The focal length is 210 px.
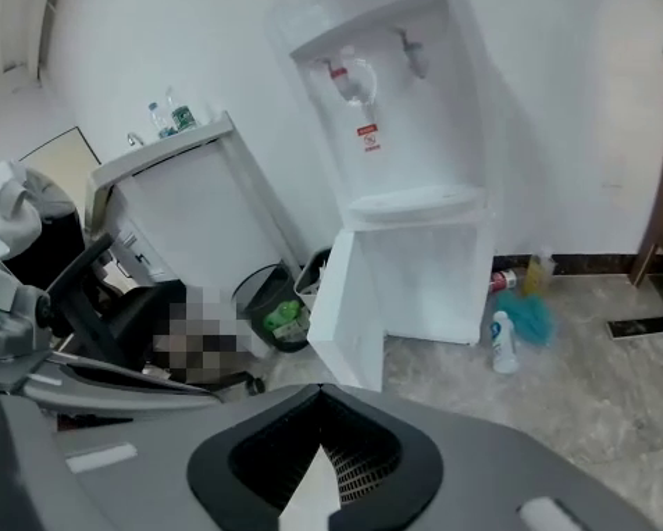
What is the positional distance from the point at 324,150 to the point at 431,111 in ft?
0.60

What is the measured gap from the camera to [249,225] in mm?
751

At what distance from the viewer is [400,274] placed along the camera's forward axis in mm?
490

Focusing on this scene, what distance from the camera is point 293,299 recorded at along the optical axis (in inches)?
27.68

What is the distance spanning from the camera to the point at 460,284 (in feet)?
1.45

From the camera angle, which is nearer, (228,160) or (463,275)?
(463,275)

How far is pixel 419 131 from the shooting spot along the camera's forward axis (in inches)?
11.18

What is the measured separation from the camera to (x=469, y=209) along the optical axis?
301mm

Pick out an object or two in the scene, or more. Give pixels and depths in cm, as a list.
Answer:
- dispenser [396,125]: 29.2 cm

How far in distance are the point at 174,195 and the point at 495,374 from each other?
101.3 cm

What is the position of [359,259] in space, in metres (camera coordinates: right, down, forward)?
(0.058, -0.013, 0.433)

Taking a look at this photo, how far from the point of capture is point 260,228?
31.40 inches

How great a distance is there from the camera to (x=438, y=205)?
30.4cm

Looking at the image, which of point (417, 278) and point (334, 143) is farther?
point (417, 278)

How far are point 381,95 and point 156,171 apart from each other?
0.59 meters

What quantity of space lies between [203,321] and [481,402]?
0.85 m

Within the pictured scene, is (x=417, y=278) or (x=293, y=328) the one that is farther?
(x=293, y=328)

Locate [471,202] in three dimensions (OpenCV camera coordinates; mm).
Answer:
(220, -101, 292)
